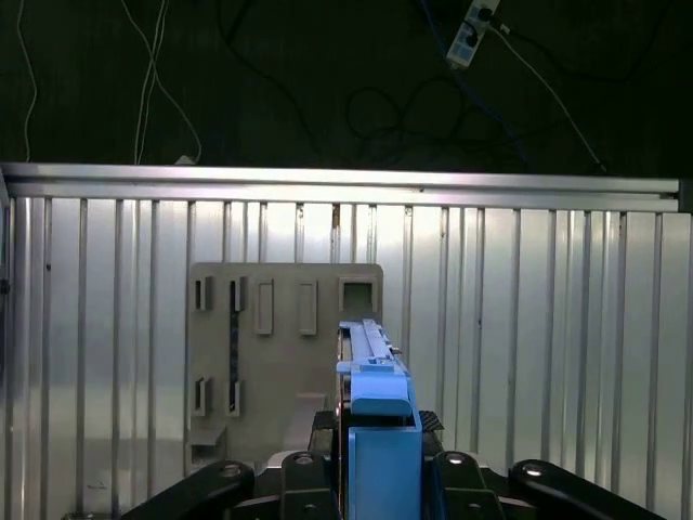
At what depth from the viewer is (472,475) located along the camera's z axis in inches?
4.13

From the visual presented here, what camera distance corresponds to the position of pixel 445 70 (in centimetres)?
129.8

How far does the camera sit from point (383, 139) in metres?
1.306

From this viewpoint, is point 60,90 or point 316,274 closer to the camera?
point 316,274

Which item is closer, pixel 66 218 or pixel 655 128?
pixel 66 218

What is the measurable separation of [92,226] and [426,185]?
0.372 metres

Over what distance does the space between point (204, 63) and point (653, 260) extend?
4.234 ft

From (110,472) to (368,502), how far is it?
474mm

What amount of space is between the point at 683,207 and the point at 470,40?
3.370 ft

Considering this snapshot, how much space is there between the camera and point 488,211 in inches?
18.69

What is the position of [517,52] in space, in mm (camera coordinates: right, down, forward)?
(528, -647, 1298)

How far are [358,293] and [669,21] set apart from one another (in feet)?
4.972

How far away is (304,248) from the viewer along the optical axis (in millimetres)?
474

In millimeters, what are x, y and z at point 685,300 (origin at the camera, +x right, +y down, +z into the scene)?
(382, 40, 475)

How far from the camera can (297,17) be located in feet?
4.269

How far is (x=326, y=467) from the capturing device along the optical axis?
0.110 meters

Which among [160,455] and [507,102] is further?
[507,102]

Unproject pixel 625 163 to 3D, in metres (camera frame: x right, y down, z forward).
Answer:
(0.870, -0.315, 1.315)

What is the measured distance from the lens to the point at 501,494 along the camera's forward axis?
0.352 ft

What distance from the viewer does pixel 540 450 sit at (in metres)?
0.476

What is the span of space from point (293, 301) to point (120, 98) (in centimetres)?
119.7
